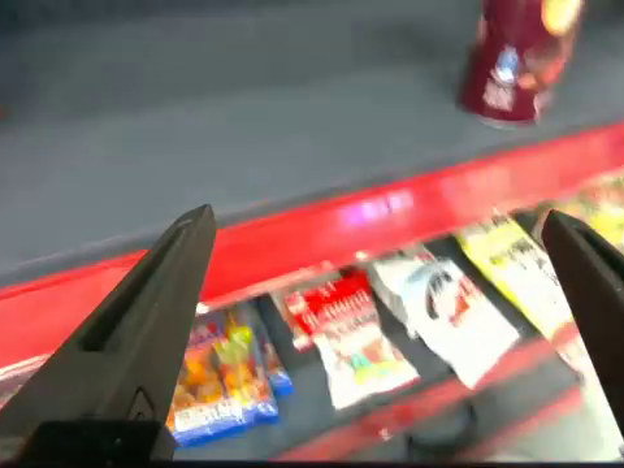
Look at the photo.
Looking at the spot at pixel (87, 242) and the spot at pixel (9, 102), the camera sits closer to the spot at pixel (87, 242).
Looking at the spot at pixel (259, 235) and the spot at pixel (321, 382), the camera sits closer to the spot at pixel (259, 235).
Looking at the spot at pixel (246, 155) and the spot at pixel (510, 321), the camera sits closer to the spot at pixel (246, 155).
